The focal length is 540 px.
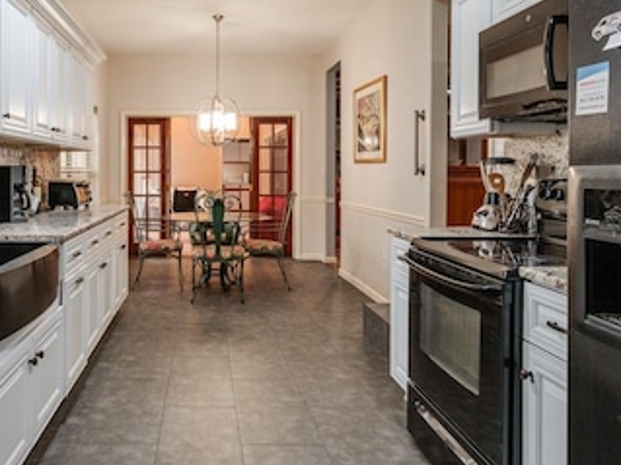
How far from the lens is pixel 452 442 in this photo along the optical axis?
2.24 m

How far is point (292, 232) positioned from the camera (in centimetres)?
752

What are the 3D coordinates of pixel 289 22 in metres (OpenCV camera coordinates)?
(-0.25, -2.25, 5.73)

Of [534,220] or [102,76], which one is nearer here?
[534,220]

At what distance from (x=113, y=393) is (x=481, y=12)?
2.65m

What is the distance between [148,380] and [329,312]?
6.71 ft

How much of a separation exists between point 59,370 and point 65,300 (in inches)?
12.3

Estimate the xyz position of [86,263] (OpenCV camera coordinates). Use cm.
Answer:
(-124, 18, 284)

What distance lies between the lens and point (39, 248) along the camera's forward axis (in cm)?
216

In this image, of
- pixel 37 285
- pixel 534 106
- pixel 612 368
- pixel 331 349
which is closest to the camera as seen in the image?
pixel 612 368

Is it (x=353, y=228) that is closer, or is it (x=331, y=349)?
(x=331, y=349)

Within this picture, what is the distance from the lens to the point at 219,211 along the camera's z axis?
4846mm

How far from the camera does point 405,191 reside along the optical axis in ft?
14.7

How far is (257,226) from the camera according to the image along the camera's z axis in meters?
8.02

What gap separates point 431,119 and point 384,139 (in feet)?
3.18

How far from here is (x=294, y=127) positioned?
24.0 ft

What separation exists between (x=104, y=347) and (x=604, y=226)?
10.0ft

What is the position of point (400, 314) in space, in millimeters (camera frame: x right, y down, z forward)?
(402, 388, 2879)

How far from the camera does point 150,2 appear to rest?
4769mm

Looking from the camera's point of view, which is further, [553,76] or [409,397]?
[409,397]

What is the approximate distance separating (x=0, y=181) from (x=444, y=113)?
298cm

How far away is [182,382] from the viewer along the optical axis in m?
3.07

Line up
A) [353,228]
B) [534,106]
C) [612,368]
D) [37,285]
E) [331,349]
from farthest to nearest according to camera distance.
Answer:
[353,228] > [331,349] > [534,106] > [37,285] > [612,368]
